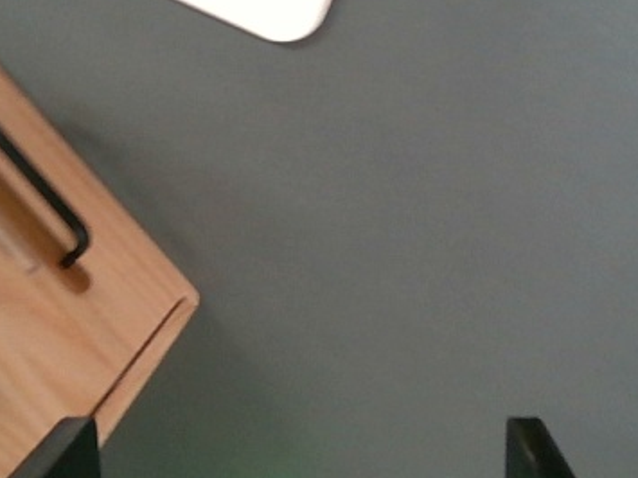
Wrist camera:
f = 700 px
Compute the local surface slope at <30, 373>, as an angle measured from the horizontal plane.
87°

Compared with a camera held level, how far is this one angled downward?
69°

